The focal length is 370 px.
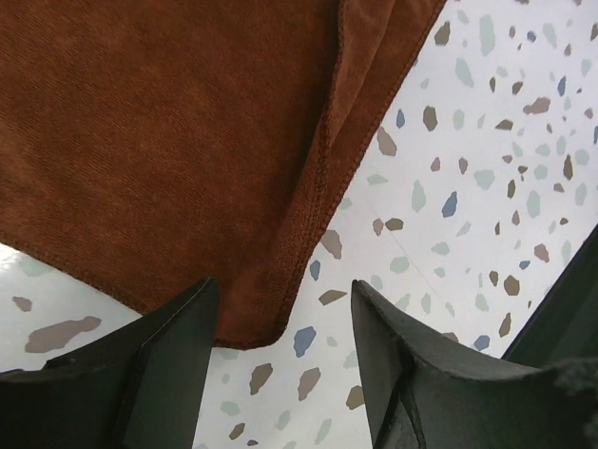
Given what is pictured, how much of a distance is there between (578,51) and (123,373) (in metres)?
0.39

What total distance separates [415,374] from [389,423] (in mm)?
28

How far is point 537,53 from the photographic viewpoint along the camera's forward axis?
0.28 m

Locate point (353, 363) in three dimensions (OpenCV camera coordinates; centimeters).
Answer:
(3.4, 8.7, 23.1)

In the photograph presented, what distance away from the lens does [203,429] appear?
7.81 inches

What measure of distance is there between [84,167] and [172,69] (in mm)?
62

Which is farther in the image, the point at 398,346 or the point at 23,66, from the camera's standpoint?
the point at 23,66

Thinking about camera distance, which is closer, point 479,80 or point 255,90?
point 255,90

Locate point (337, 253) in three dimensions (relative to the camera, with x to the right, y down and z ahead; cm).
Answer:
(2.3, 1.7, 22.3)

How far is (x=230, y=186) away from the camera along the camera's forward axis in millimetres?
192

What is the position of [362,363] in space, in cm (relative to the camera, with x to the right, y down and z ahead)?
(2.2, 4.7, 12.5)

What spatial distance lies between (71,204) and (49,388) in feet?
0.45

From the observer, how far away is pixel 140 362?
0.251 ft

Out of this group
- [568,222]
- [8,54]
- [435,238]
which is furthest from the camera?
[568,222]

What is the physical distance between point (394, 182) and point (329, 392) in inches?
5.39

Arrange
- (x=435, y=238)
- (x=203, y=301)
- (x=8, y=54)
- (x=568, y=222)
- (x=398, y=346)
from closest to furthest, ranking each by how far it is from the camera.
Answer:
(x=398, y=346) < (x=203, y=301) < (x=8, y=54) < (x=435, y=238) < (x=568, y=222)

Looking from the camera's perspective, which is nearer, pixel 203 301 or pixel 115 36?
pixel 203 301

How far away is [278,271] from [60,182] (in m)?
0.11

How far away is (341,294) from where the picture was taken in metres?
0.23

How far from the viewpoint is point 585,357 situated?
312 millimetres

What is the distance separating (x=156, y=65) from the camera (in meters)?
0.18

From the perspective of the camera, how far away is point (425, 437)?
0.07 m

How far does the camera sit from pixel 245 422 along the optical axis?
0.21 metres
